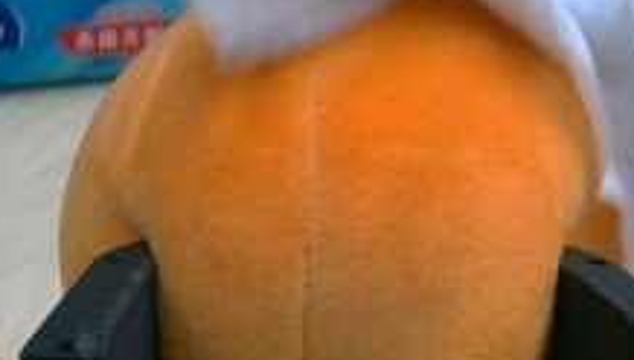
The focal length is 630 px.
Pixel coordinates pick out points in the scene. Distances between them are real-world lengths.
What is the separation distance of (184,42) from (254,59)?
0.55 inches

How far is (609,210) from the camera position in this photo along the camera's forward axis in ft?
0.365

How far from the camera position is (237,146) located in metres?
0.085

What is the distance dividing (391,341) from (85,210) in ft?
0.178

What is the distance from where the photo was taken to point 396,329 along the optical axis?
7.8cm

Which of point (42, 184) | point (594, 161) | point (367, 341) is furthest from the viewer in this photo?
point (42, 184)

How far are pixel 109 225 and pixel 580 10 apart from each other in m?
0.092

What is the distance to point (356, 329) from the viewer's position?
78 mm

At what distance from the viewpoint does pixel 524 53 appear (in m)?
0.093

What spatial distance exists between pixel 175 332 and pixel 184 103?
0.107ft

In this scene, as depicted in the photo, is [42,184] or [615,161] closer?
[615,161]

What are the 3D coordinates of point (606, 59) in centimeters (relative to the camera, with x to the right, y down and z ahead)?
(5.5, -2.3, 12.4)

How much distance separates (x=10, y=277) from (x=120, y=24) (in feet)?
0.407

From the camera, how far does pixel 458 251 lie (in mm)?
79

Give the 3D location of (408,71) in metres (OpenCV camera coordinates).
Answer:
(0.012, -0.014, 0.087)

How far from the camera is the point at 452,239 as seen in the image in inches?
3.10

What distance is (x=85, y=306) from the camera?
0.243 ft

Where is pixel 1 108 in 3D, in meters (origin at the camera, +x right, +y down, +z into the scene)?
(-0.137, -0.031, 0.271)

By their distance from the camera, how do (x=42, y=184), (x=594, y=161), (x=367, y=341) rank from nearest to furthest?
1. (x=367, y=341)
2. (x=594, y=161)
3. (x=42, y=184)

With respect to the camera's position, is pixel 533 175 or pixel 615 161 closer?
pixel 533 175

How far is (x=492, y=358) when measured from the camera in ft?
0.265

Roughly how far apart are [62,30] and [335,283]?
0.231 metres
